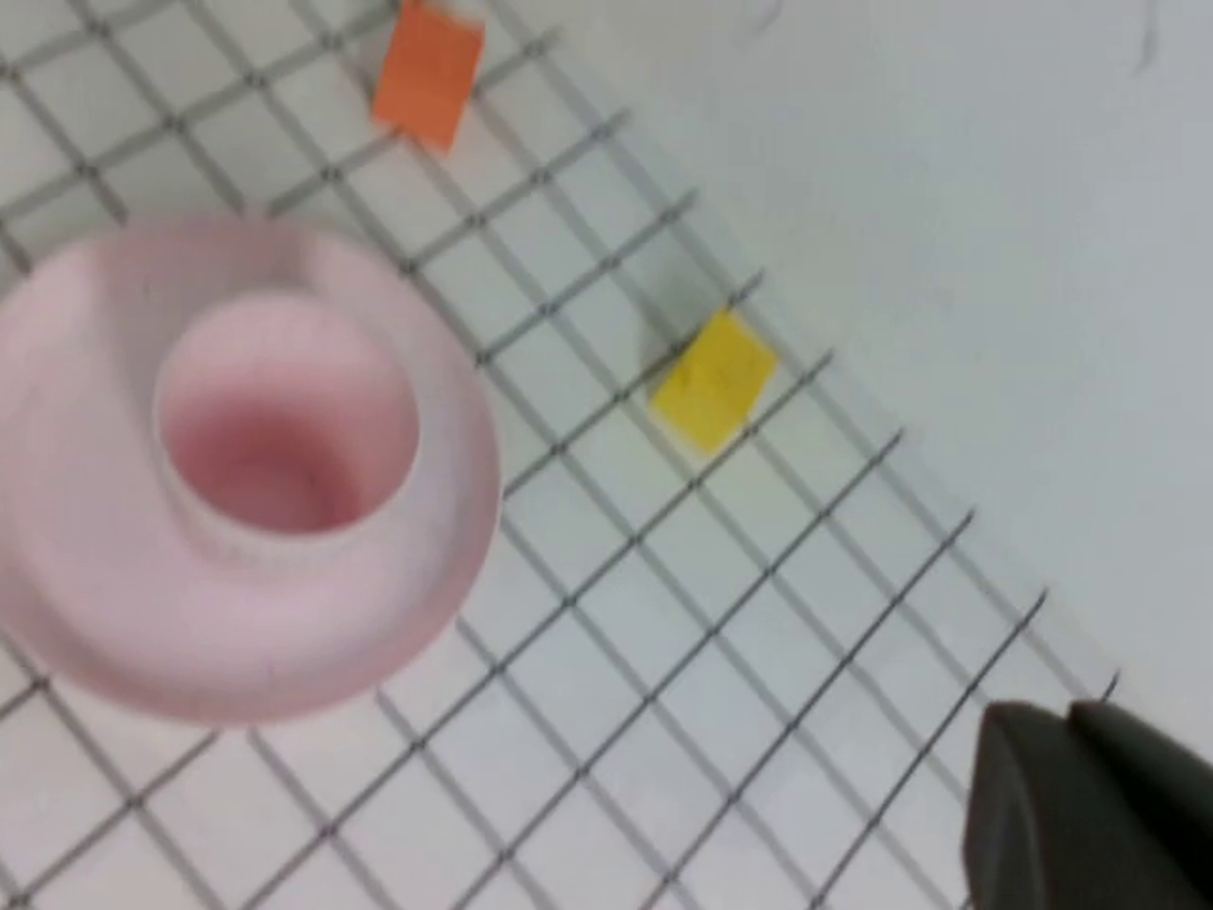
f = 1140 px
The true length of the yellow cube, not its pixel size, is 5.1 cm.
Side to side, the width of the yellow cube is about 3.6 cm.
